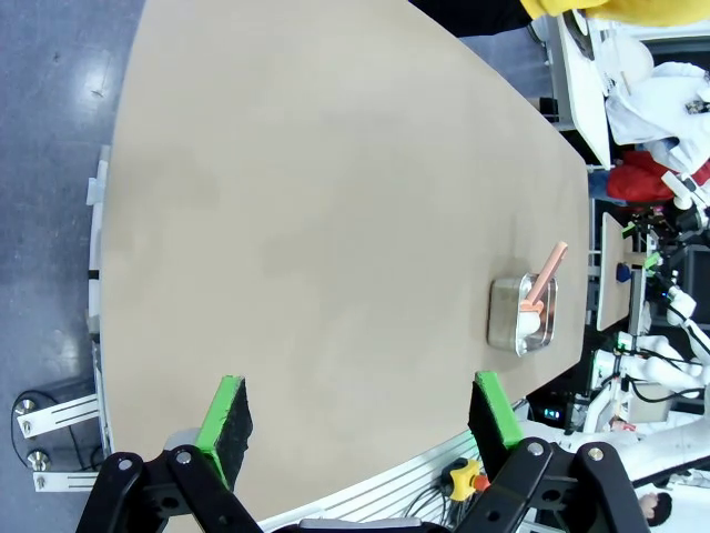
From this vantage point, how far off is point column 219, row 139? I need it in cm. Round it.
29
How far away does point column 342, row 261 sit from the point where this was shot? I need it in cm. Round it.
39
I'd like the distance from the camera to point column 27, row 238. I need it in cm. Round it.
78
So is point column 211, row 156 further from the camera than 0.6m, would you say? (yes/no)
No
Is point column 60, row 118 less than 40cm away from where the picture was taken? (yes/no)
No
